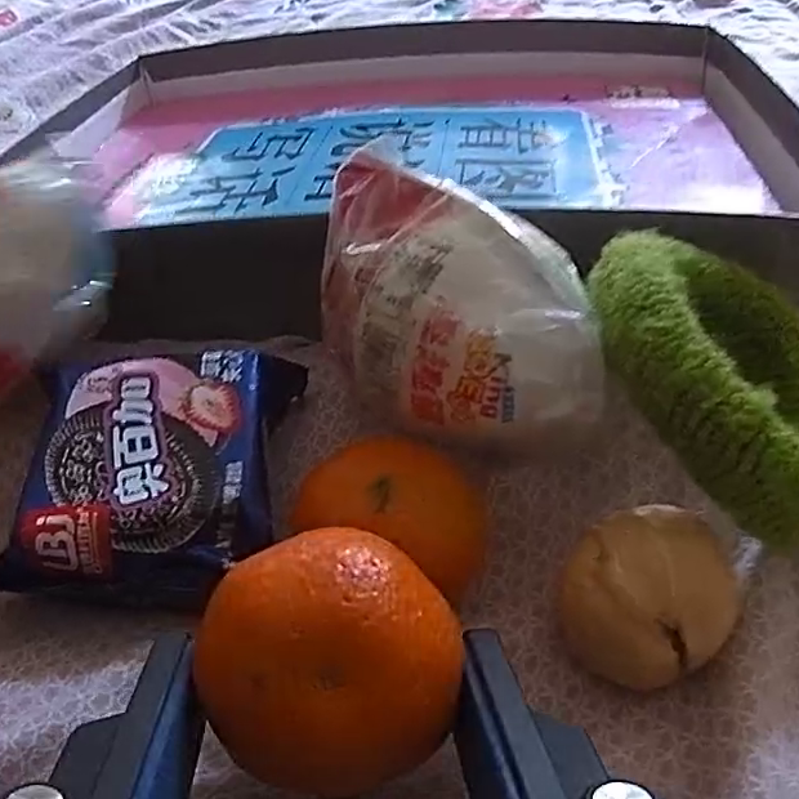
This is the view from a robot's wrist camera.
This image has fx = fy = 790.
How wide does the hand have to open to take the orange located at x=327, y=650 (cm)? 3.7 centimeters
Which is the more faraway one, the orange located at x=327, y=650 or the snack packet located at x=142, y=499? the snack packet
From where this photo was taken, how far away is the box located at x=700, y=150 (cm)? 26.5 centimeters
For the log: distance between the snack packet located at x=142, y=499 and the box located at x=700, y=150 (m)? 0.245 meters
